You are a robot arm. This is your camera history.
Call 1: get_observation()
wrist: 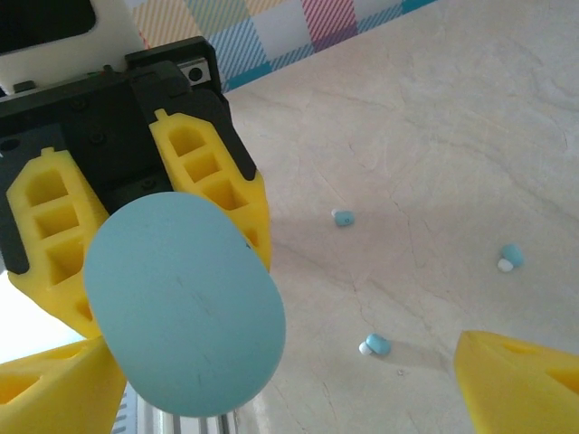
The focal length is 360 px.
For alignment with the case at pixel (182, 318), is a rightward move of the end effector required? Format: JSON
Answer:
{"estimate": false}
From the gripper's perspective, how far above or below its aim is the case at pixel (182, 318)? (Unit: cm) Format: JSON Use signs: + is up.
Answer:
{"up_cm": 1.6}
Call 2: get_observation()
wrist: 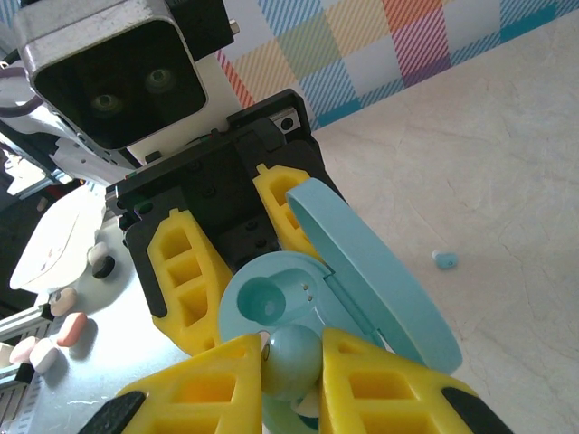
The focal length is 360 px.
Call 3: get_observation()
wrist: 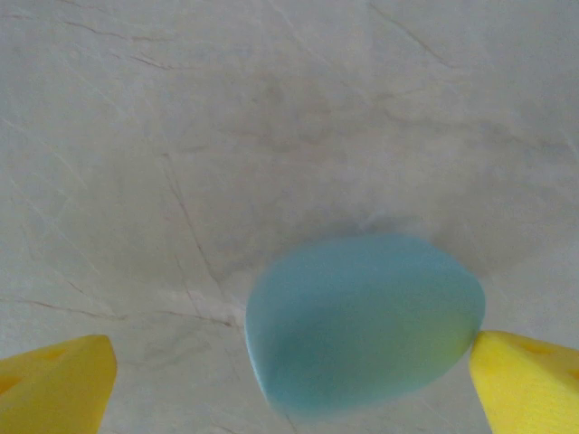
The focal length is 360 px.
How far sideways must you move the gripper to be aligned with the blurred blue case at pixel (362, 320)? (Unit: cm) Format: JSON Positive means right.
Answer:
{"right_cm": 1.8}
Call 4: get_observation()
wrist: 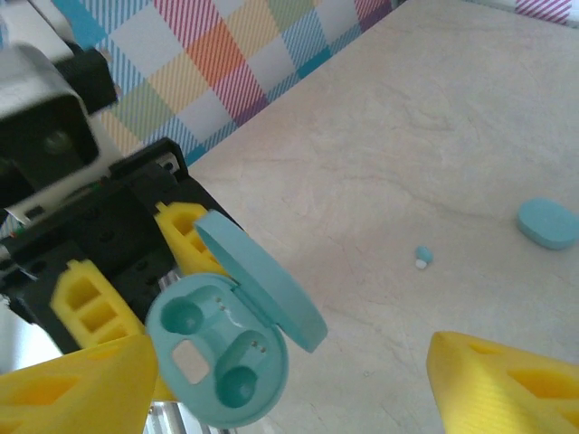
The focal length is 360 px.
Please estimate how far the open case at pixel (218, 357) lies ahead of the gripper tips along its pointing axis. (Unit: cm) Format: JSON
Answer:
{"estimate_cm": 2.0}
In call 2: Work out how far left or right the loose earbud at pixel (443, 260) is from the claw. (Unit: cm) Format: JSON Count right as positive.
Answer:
{"right_cm": 17.4}
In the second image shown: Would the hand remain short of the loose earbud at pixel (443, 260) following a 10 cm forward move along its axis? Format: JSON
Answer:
{"estimate": true}
